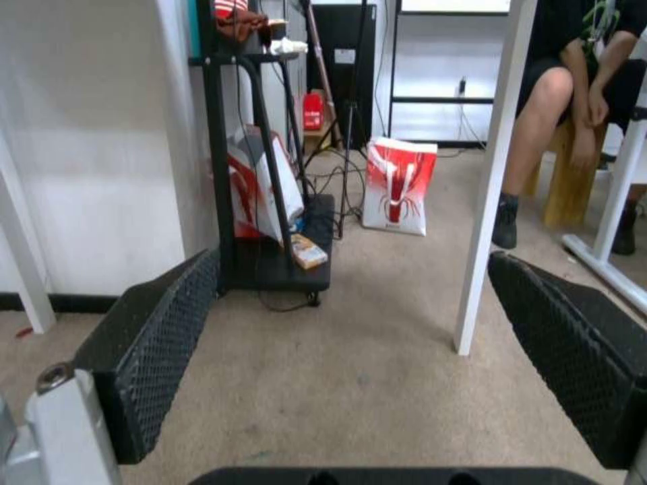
[request] Ranking the spot at (244, 213) and the spot at (19, 379) by distance from the camera, which comes out farther?
(A) the spot at (244, 213)
(B) the spot at (19, 379)
[reply] (A) the spot at (244, 213)
[request] How far does the camera sit from the spot at (489, 413)?
(A) 73 cm
(B) 201 cm
(C) 121 cm
[reply] (A) 73 cm
[request] Which one's nearer, the spot at (593, 150) or the spot at (127, 398)?
(A) the spot at (593, 150)
(B) the spot at (127, 398)
[reply] (B) the spot at (127, 398)
[request] Assess if the spot at (50, 310) is at a larger distance from the camera than the spot at (316, 59).
(A) No
(B) Yes
[reply] (A) No
[request] How far from the spot at (50, 310) is the spot at (244, 213)?
(A) 24 cm
(B) 39 cm
(C) 62 cm
[reply] (C) 62 cm
[request] What is the true 3D distance from the spot at (127, 398) to the spot at (316, 59)?
(A) 186 cm
(B) 278 cm
[reply] (B) 278 cm
